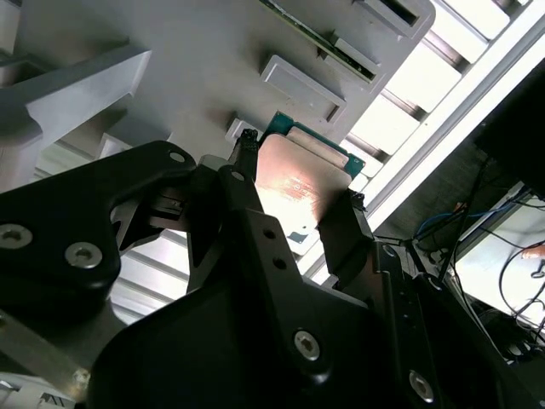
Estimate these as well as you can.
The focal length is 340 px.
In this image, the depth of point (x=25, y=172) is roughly 11.5 cm.
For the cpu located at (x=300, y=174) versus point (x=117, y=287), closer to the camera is the cpu located at (x=300, y=174).
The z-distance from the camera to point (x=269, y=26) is 20.7 cm.
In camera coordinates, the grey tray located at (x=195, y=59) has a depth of 21.8 cm.
